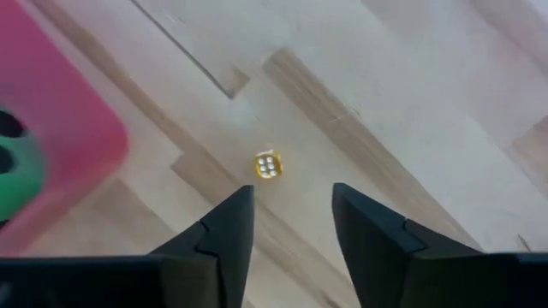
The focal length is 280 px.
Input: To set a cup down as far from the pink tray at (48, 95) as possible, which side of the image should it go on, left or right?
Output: right
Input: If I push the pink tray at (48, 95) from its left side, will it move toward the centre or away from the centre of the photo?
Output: toward the centre
